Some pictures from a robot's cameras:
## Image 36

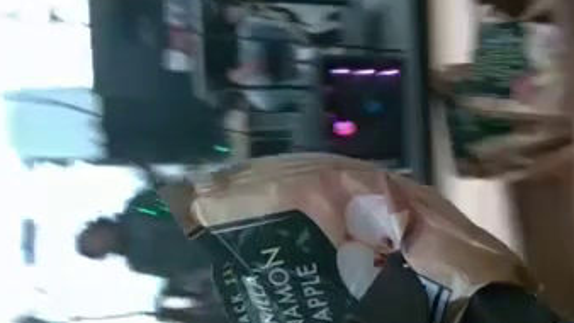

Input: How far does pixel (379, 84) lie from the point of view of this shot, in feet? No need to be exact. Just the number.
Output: 8
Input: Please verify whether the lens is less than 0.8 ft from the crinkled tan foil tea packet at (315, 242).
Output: Yes
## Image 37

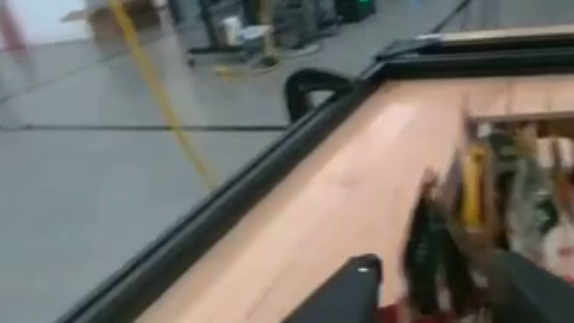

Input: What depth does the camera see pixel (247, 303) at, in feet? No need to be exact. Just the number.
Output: 1
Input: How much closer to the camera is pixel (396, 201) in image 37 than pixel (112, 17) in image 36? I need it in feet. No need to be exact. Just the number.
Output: 9
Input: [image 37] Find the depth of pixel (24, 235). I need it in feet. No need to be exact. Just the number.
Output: 8
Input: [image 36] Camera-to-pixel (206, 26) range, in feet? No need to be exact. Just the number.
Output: 10
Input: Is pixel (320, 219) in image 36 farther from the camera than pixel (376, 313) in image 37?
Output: Yes
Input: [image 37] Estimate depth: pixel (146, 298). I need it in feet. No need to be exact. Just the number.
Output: 1
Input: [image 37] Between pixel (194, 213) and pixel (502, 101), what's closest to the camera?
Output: pixel (194, 213)
